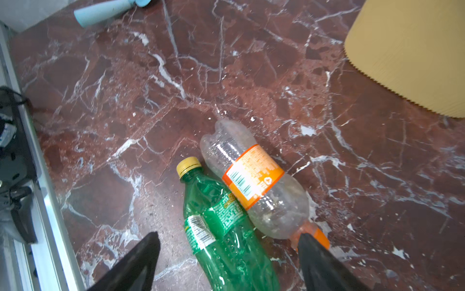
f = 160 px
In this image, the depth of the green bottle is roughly 157 millimeters.
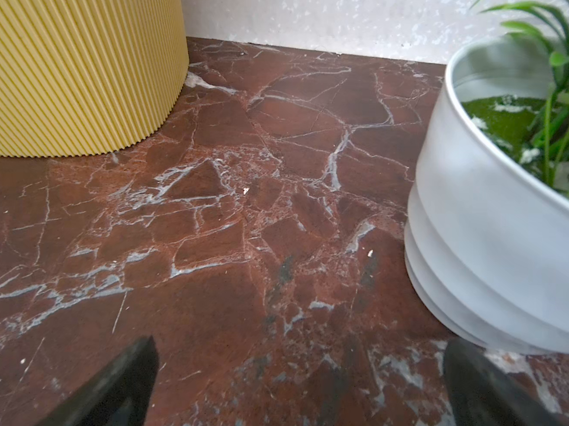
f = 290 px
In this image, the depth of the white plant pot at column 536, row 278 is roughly 96 millimeters.
